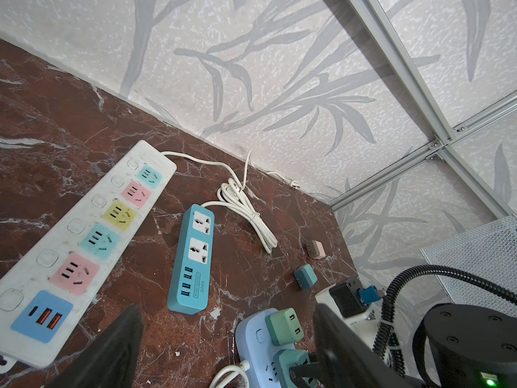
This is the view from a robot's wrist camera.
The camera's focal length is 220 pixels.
Could you estimate how far the blue power strip at (188, 291) is from the fingertips of the gripper, in cm? A rough figure will do.
approximately 23cm
How far does the TCP still need to travel forward to reach the level of the long white power strip at (23, 319), in cm? A rough figure will do.
approximately 7cm
What lateral offset separates the long white power strip at (23, 319) from the gripper's fingertips, in cm? A rough figure will do.
left 19cm
teleop check: sideways distance from claw to the small teal cube-shaped plastic plug at (285, 330), in cm? A rough figure will do.
right 9cm
In the end effector frame, what up/down move lines me up with the small teal cube-shaped plastic plug at (285, 330), in cm? A rough figure will do.
down 23cm
Moving forward 30cm along where it's aimed, does the hand stay short of the small teal cube-shaped plastic plug at (285, 330)? Write 1 for yes and 0 for no.
0
How much should the hand move up or down, in its own frame, to line up with the long white power strip at (23, 319), in cm? A rough figure will do.
down 10cm
